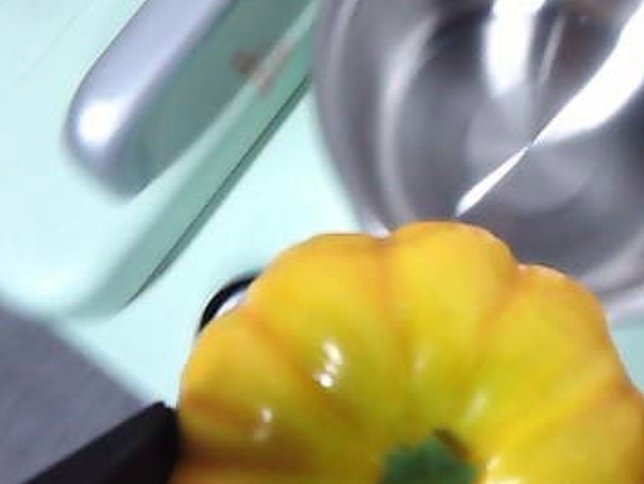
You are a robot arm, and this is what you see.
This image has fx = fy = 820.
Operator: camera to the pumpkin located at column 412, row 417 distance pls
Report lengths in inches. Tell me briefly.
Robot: Depth: 4.1 inches.
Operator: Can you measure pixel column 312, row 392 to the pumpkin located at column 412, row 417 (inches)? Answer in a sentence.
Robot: The distance is about 0.5 inches.
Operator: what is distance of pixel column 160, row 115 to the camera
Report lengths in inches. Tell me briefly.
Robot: Approximately 11.9 inches.
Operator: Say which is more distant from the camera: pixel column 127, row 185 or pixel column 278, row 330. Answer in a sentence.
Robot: Pixel column 127, row 185 sits farther back.
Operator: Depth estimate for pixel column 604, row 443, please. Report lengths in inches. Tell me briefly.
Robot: Roughly 3.9 inches from the viewpoint.
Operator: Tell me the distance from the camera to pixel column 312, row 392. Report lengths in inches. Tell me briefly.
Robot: Around 4.1 inches.
